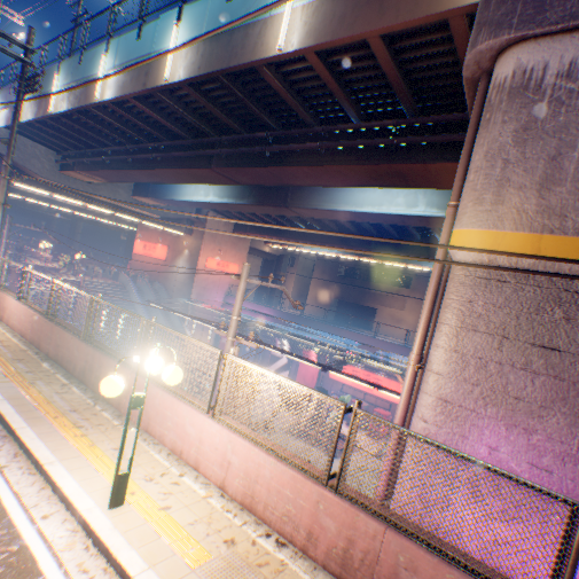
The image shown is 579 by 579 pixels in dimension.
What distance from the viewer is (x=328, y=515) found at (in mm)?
4762

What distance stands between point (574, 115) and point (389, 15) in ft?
15.5

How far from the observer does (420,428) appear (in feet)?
19.1

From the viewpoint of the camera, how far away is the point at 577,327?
4.83 metres

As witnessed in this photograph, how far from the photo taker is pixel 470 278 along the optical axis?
569 centimetres

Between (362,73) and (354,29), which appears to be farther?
(362,73)

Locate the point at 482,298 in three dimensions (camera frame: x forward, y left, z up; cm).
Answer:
(555, -290, -16)

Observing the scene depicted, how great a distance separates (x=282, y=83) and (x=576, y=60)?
26.1 ft

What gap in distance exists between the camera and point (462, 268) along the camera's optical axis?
580 centimetres

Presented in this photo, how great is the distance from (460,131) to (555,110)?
208 inches

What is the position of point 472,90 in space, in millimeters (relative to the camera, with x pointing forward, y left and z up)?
(6747, -3251, 3507)

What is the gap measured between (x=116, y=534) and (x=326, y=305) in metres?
52.3

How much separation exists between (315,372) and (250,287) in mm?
18717

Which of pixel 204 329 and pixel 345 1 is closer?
pixel 345 1

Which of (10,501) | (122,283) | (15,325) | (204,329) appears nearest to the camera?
(10,501)

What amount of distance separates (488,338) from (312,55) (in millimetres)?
8074

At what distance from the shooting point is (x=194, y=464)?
641 cm

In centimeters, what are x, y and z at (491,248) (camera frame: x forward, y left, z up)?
(552, -300, 59)

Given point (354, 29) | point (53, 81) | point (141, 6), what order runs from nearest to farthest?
point (354, 29), point (141, 6), point (53, 81)

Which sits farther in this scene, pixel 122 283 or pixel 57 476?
pixel 122 283

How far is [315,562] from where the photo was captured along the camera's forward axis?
4.78m

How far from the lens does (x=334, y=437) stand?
191 inches

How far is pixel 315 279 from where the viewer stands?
190 feet
